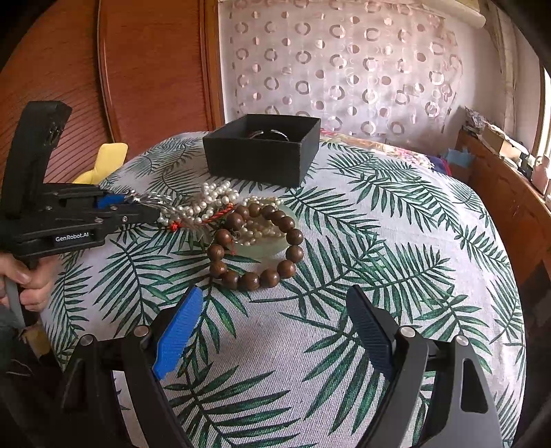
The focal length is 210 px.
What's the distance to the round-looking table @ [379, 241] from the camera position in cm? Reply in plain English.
The scene depth at the round-looking table @ [379, 241] is 17.8 cm.

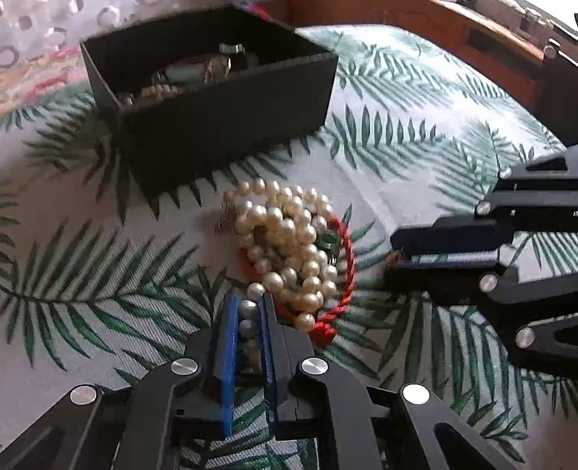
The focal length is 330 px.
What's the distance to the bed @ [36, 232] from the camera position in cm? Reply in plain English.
The scene depth at the bed @ [36, 232] is 13.8 cm.

